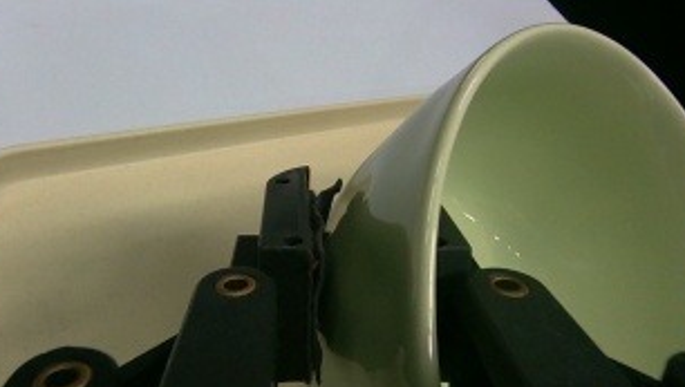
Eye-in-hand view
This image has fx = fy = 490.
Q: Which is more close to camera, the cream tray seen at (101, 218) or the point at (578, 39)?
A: point at (578, 39)
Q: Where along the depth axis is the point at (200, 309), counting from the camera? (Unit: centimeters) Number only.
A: 6.4
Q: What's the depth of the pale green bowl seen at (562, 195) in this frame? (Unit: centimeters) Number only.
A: 17.6
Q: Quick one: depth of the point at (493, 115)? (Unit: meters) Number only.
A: 0.158
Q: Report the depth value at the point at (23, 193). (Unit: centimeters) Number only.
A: 15.8
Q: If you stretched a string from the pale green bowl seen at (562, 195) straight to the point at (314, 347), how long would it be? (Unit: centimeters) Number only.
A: 12.6
